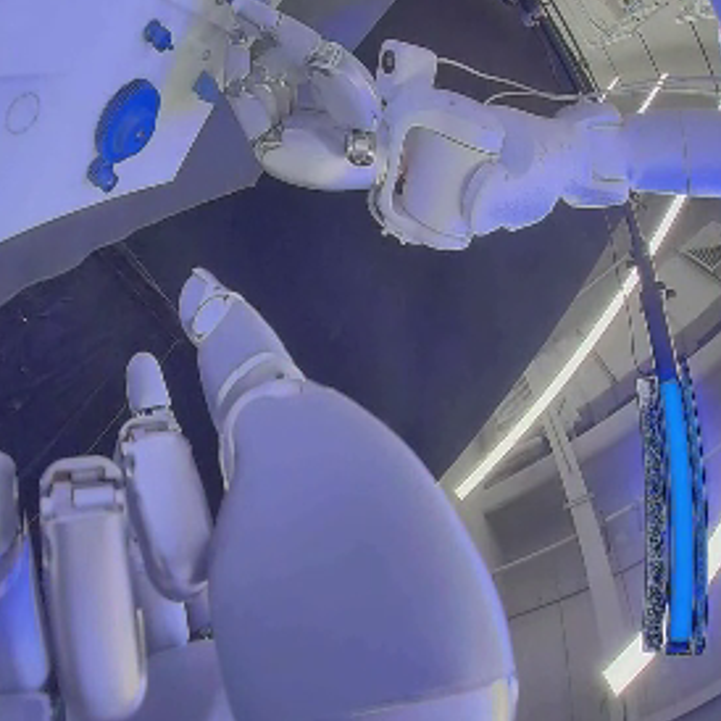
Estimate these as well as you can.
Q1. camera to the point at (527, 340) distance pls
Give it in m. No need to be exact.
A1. 1.39 metres

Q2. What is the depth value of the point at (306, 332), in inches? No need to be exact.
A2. 44 inches

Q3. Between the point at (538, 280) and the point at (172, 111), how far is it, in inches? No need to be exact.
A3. 54 inches

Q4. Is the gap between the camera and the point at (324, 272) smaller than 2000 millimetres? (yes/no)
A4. yes

